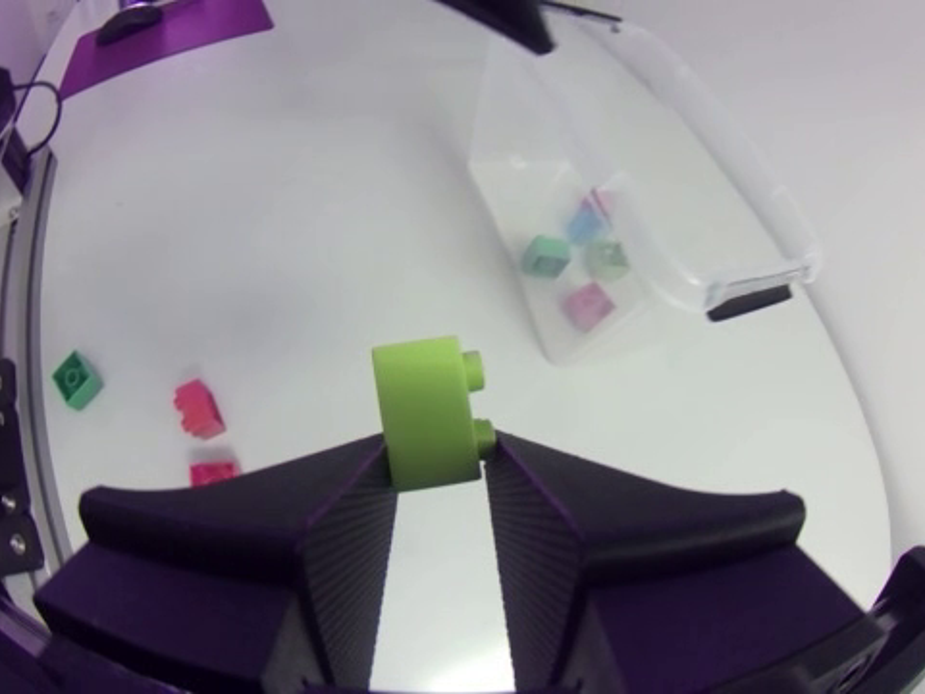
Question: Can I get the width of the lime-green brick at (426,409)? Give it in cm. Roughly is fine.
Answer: 2 cm

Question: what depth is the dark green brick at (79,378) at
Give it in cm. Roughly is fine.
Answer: 24 cm

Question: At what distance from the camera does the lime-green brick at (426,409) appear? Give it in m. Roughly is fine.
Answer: 0.09 m

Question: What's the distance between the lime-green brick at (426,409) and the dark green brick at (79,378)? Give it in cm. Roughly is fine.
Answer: 31 cm

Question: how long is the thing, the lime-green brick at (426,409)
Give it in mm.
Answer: 33 mm

